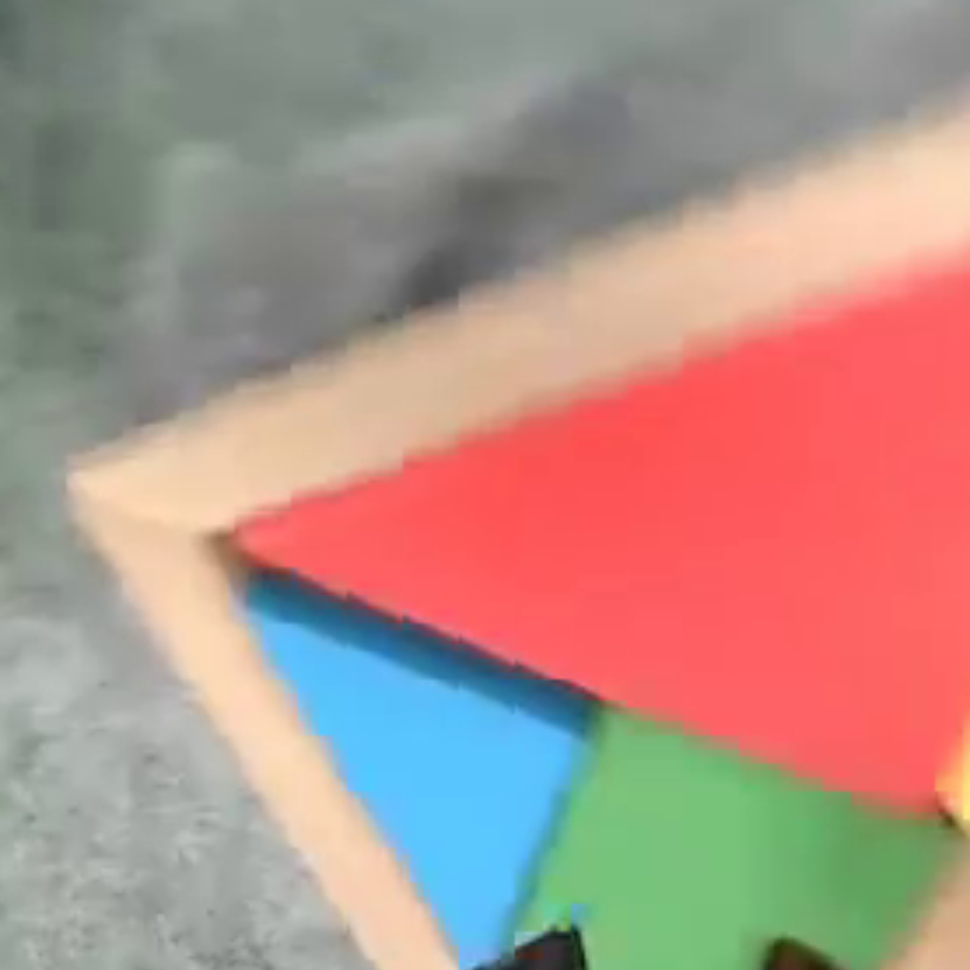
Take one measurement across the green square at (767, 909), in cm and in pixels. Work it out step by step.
Physical size ≈ 3.6 cm
Opposite edges: (557, 837), (891, 952)
Size in pixels = √((891 - 557)² + (952 - 837)²) = 353 px
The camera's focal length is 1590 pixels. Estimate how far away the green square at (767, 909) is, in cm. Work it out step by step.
Distance = focal length · physical size / size in pixels = 1590 · 3.6 / 353 = 16.2 cm
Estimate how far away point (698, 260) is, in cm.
13.0
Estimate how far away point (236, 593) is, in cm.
15.2
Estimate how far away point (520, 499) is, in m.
0.142
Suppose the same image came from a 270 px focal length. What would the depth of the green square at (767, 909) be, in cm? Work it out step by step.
Distance = focal length · physical size / size in pixels = 270 · 3.6 / 353 = 2.8 cm
